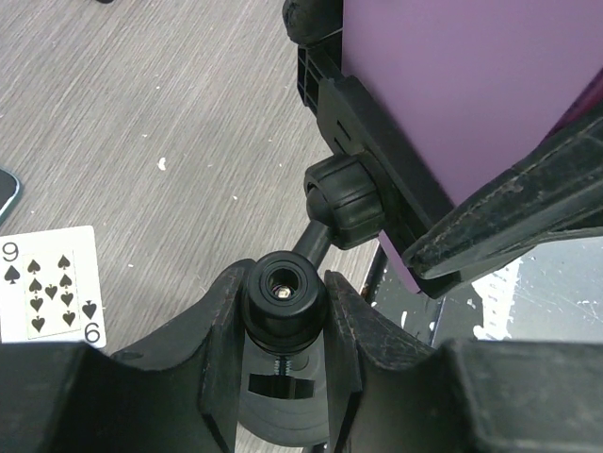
the phone stand near (342, 193) camera depth:
115 millimeters
depth of the point at (289, 227):
336 millimeters
lens-to-point at (271, 250) distance:
328 millimeters
farther item, the point at (87, 93) vs the point at (335, 170):
the point at (87, 93)
range to the point at (362, 256):
349 millimeters
shallower of the point at (364, 86) and the point at (13, 199):
the point at (364, 86)
